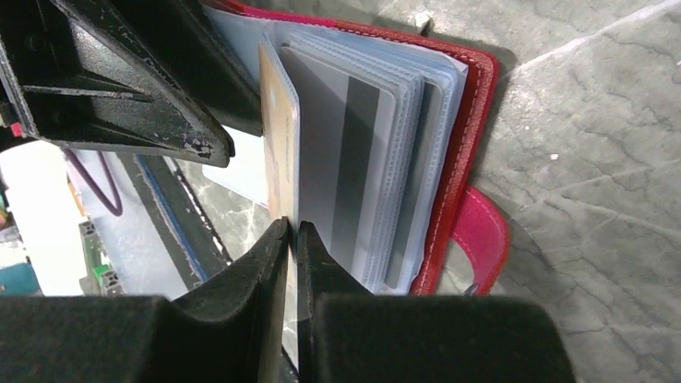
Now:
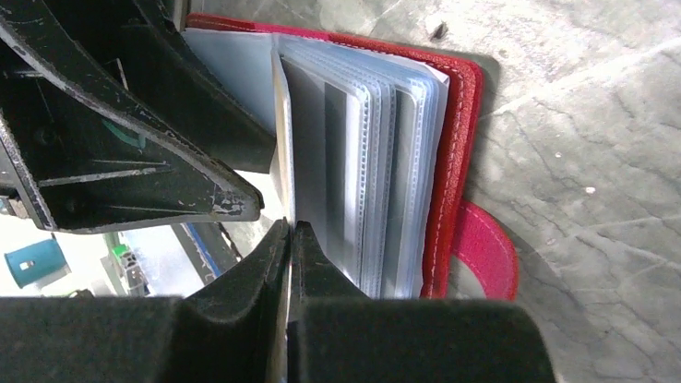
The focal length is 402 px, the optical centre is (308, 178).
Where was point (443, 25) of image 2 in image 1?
[430, 21]
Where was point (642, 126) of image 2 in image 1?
[593, 97]
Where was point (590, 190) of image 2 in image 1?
[554, 157]
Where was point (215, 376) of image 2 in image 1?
on the gripper
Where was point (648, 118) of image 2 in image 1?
[597, 89]
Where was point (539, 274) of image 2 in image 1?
[514, 240]
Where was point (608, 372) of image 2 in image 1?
[575, 328]
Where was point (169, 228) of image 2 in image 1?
[158, 239]
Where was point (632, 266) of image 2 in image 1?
[590, 222]
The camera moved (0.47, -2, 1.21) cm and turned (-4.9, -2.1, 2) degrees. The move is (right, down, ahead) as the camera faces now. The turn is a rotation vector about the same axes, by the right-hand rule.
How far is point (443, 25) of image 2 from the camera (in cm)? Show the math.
In image 1: (430, 21)
Lens distortion: small
Without the rotation = (430, 21) rotated by (4.9, 2.1, -2) degrees = (445, -27)
Disparity in y = -27 − 25 = -52 px
Pixels from centre = -27 − 178 = -205 px
Depth = (focal length × move down − pixels from centre × move ahead) / disparity = (402 × (-2) − (-205) × 1.21) / (-52) = (-804 − (-248.05)) / (-52) = -555.95 / (-52) = 10.7 cm
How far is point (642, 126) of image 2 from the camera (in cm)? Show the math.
In image 1: (593, 97)
Lens distortion: small
Without the rotation = (593, 97) rotated by (4.9, 2.1, -2) degrees = (619, 47)
Disparity in y = 47 − 126 = -79 px
Pixels from centre = 47 − 178 = -131 px
Depth = (focal length × move down − pixels from centre × move ahead) / disparity = (402 × (-2) − (-131) × 1.21) / (-79) = (-804 − (-158.51)) / (-79) = -645.49 / (-79) = 8.2 cm
